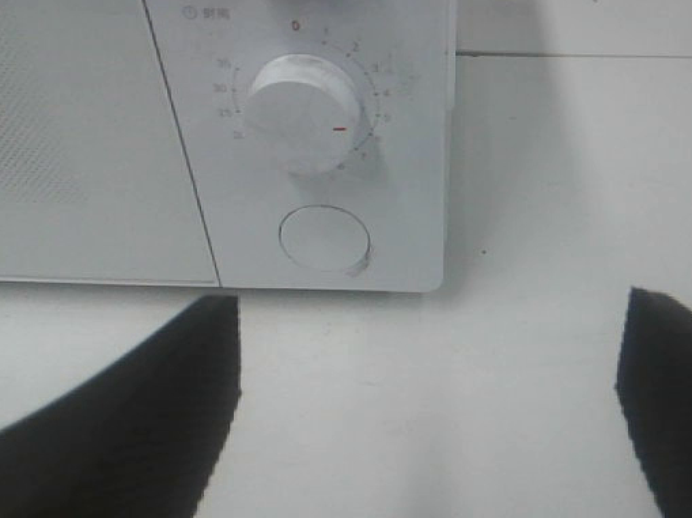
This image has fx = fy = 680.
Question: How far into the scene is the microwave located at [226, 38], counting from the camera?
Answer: approximately 21.9 centimeters

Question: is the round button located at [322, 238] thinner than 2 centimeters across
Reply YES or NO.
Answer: NO

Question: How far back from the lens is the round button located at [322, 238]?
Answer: approximately 26.7 centimeters

